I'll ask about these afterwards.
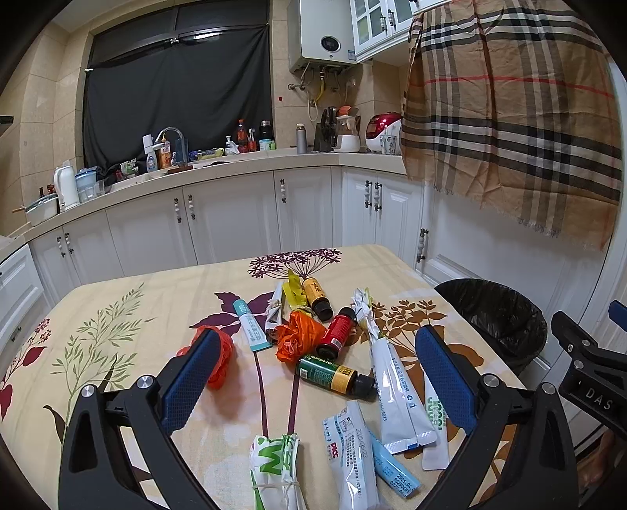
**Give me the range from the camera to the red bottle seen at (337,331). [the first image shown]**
24.1 cm

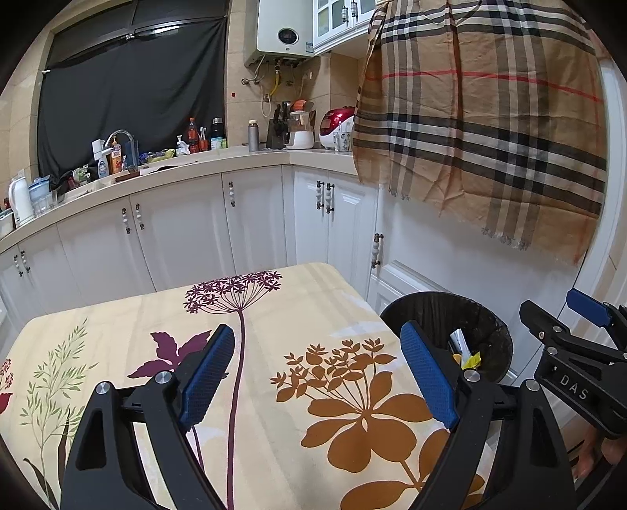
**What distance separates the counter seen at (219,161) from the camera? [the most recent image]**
92.2 cm

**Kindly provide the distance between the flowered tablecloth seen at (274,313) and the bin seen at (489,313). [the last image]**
44.1 cm

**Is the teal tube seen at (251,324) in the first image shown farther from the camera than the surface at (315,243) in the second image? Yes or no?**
no

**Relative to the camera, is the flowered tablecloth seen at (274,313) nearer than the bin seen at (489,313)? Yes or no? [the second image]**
yes

